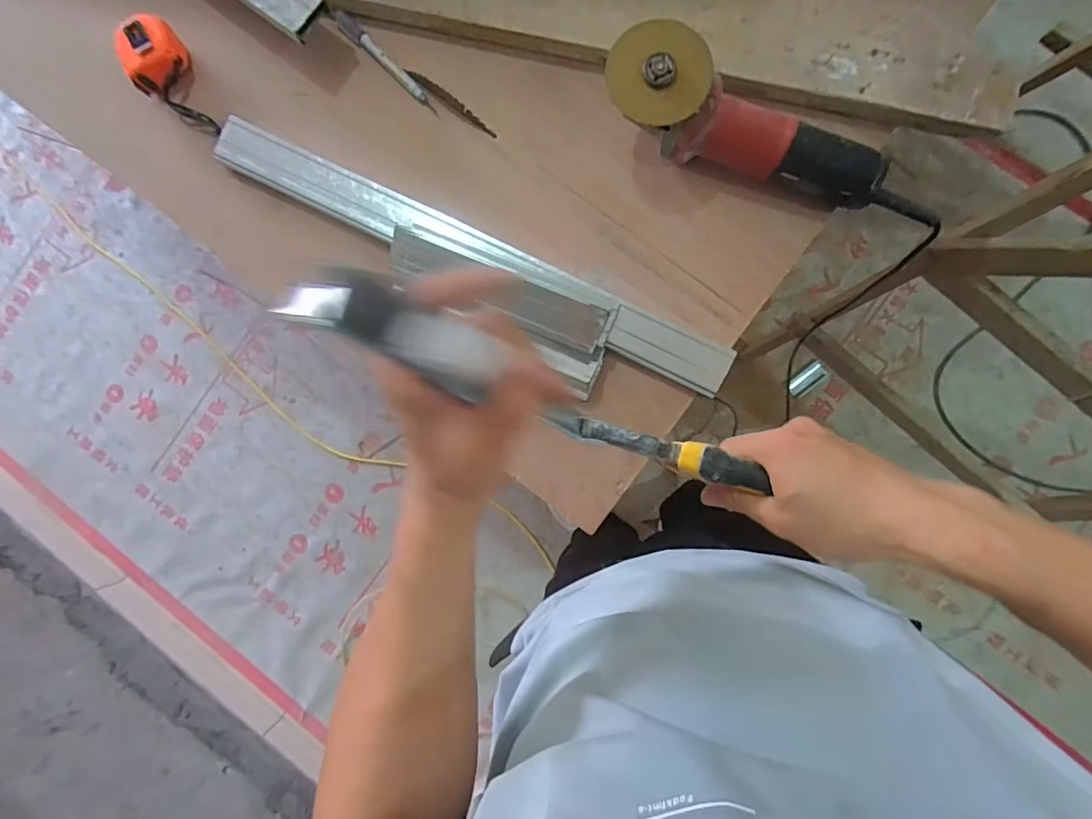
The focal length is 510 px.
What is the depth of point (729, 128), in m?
0.451
